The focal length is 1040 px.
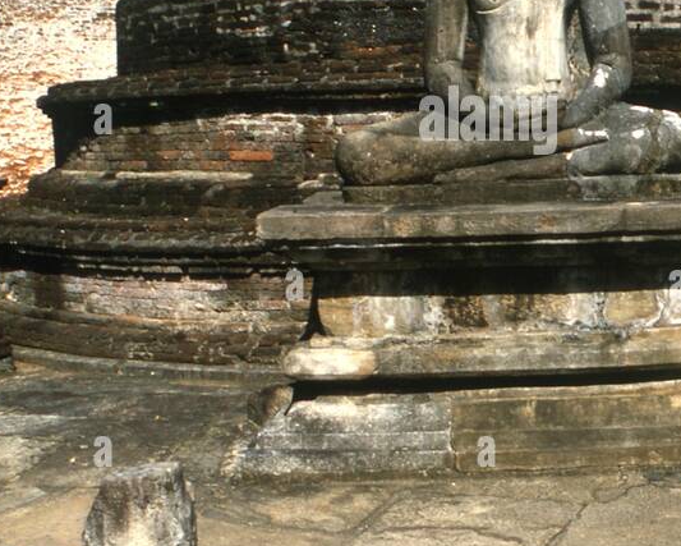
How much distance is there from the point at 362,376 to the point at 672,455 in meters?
1.28

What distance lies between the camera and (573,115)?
170 inches

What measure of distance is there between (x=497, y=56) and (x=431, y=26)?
34 cm

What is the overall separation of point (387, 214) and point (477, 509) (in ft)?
3.85

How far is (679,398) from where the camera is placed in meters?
4.10

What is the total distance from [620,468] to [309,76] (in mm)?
3688

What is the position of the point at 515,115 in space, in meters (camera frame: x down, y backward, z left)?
(-0.67, -4.35, -0.75)

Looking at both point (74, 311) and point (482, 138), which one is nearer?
point (482, 138)

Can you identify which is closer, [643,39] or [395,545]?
[395,545]

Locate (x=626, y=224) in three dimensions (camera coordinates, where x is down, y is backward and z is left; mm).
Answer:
(-187, -3955, -1117)

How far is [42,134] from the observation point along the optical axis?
55.9 ft

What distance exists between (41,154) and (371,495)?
1406 cm

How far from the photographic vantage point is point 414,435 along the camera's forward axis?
4194 millimetres

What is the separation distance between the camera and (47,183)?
25.8 feet

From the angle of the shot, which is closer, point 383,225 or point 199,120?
point 383,225

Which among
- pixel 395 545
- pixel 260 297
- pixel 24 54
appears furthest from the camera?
pixel 24 54

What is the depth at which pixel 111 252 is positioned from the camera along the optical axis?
6.72 m

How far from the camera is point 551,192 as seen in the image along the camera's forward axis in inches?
167

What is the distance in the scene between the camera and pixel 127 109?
7.77 meters

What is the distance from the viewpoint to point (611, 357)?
4.09 meters

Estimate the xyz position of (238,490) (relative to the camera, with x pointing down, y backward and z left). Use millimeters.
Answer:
(834, -4222, 380)

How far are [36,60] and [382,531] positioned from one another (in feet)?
47.9

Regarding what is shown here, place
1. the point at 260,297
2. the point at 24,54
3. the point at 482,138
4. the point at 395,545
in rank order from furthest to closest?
1. the point at 24,54
2. the point at 260,297
3. the point at 482,138
4. the point at 395,545
